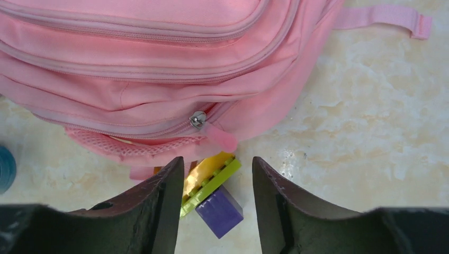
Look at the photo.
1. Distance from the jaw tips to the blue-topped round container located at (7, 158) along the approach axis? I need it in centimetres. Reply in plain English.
Projected onto the approach axis, the distance from the fingertips to the blue-topped round container located at (7, 158) comes to 6.2 cm.
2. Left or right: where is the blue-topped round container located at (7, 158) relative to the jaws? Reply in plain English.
Compared with the jaws, the blue-topped round container located at (7, 158) is off to the left.
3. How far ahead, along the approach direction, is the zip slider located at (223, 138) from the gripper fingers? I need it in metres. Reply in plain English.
Along the gripper's pointing direction, the zip slider located at (223, 138) lies ahead of the fingertips by 0.024 m.
